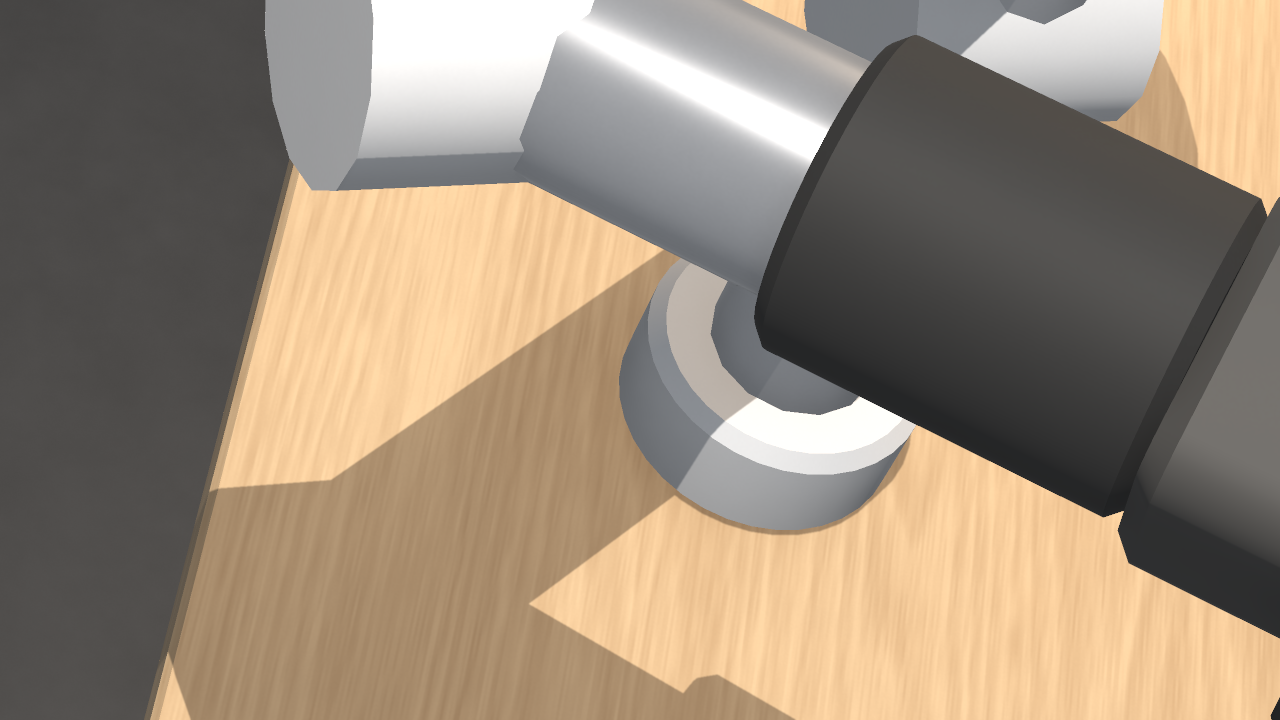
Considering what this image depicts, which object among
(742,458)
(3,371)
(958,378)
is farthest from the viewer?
(3,371)

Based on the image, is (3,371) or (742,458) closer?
(742,458)

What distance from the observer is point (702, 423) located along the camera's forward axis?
1.01 m

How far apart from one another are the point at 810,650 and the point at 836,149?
0.38 m

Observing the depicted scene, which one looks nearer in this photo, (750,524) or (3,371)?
(750,524)

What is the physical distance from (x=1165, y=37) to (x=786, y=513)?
25.6 centimetres

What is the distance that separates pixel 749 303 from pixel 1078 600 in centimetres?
13.4

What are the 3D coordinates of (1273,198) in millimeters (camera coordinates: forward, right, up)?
(1172, 194, 50)

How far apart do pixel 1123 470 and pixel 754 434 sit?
36.0 centimetres

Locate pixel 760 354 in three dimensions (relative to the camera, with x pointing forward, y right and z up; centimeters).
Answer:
(100.8, 3.2, 0.1)

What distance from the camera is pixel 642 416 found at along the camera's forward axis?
1031 mm

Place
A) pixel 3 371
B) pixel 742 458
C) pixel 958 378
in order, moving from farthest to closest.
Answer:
1. pixel 3 371
2. pixel 742 458
3. pixel 958 378

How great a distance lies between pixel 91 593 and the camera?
2.01 meters

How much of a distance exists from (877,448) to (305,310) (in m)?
0.16

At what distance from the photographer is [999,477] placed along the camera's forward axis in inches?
42.29

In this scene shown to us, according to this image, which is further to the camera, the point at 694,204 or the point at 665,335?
the point at 665,335

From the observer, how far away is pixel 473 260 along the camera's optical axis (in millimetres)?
1064

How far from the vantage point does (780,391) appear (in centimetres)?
101.4

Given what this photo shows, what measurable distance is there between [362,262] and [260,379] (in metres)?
0.05

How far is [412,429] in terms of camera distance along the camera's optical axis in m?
1.02

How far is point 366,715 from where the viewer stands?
966 mm

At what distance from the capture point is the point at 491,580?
1002mm

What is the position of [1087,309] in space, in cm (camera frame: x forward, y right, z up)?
(64.8, 7.6, 0.9)
